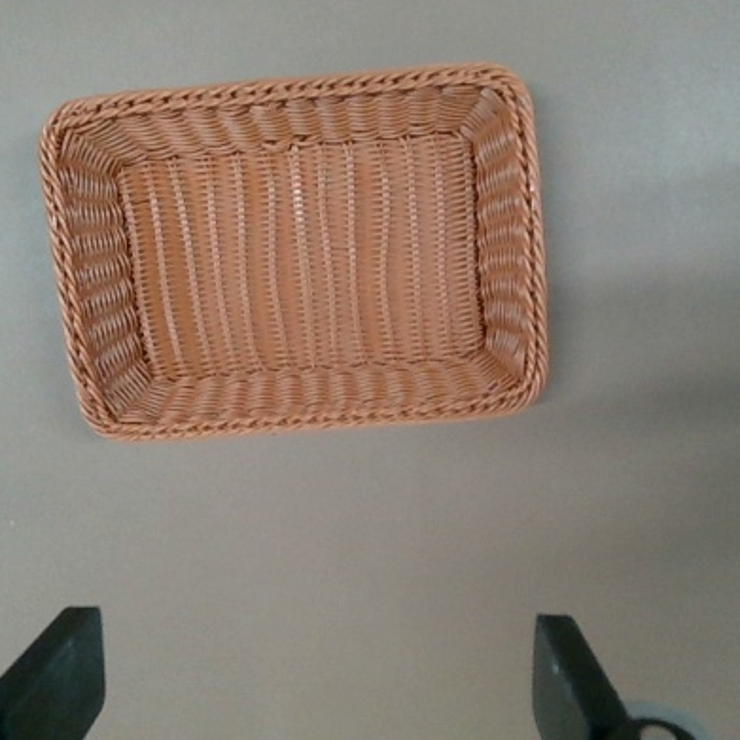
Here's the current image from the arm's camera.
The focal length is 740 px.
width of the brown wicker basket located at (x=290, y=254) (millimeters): 242
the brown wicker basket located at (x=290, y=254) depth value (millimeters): 575
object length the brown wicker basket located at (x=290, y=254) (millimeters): 343
